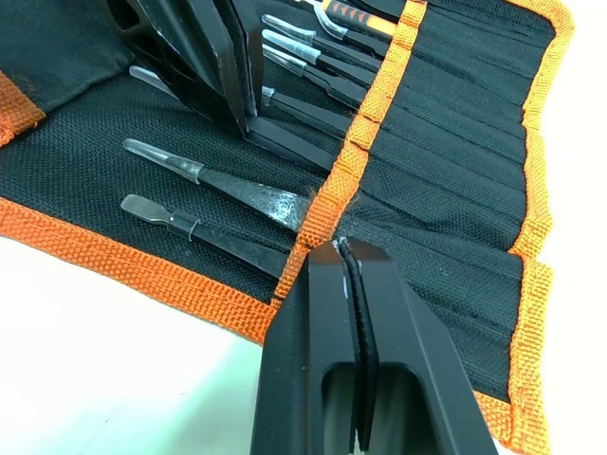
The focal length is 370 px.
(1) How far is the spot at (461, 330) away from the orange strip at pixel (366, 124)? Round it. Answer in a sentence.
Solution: The real-world distance between the spot at (461, 330) and the orange strip at pixel (366, 124) is approximately 8cm.
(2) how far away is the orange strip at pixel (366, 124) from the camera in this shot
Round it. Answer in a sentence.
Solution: From where the picture was taken, the orange strip at pixel (366, 124) is about 14cm away.
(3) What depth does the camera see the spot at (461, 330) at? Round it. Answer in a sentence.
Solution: The range from the camera to the spot at (461, 330) is 10cm.
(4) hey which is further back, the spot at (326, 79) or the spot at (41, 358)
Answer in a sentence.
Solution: Looking at the spot at (326, 79) and the spot at (41, 358), the one further back is the spot at (326, 79).
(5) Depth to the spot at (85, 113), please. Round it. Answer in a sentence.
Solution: The z-distance from the camera to the spot at (85, 113) is 12cm.
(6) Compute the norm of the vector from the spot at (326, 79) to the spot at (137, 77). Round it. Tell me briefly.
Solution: Straight-line distance, the spot at (326, 79) to the spot at (137, 77): 7cm.
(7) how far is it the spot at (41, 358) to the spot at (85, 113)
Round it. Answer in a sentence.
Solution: As the crow flies, the spot at (41, 358) to the spot at (85, 113) is 8cm.
